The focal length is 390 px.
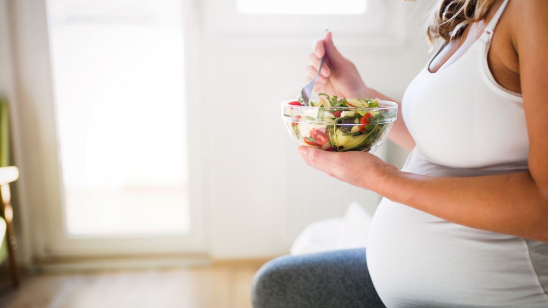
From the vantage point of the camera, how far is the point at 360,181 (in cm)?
62

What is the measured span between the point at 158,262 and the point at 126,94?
0.91m

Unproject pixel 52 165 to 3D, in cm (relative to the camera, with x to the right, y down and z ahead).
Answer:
(-115, 6, 203)

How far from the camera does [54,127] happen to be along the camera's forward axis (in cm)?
198

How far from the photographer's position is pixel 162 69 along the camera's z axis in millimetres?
2035

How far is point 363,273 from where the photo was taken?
825mm

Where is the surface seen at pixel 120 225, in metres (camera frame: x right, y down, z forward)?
(-0.90, 0.42, 2.30)

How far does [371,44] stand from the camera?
186cm

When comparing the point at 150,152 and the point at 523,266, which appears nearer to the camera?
the point at 523,266

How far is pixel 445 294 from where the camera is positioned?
2.16ft

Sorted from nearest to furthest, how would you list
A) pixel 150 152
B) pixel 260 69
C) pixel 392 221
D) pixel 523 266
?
pixel 523 266 → pixel 392 221 → pixel 260 69 → pixel 150 152

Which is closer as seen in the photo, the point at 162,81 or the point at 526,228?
the point at 526,228

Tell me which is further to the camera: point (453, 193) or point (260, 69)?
point (260, 69)

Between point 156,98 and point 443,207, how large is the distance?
1.80 meters

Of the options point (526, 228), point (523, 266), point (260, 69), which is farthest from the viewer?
point (260, 69)

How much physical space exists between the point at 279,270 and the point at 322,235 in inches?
36.2

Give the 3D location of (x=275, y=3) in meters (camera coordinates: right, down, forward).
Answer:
(0.01, -0.73, 1.90)

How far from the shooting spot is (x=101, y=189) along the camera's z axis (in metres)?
2.54

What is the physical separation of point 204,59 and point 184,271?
3.60ft

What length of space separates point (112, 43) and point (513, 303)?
1.95m

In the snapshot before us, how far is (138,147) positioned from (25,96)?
60 centimetres

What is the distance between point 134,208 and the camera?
2.58 m

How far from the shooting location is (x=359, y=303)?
81 centimetres
